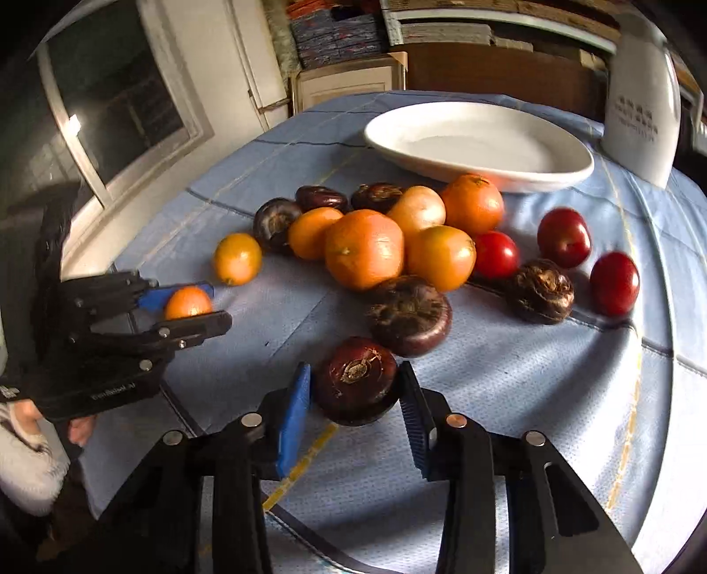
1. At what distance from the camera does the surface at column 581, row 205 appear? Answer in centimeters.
Estimated at 17.9 cm.
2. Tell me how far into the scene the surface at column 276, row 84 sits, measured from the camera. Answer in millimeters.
Somewhere near 1099 mm.
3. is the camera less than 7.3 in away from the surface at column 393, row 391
yes
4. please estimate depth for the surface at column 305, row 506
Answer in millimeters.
Roughly 97 mm.
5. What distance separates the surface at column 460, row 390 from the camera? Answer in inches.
Around 4.7 in.
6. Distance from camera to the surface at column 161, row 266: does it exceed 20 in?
no
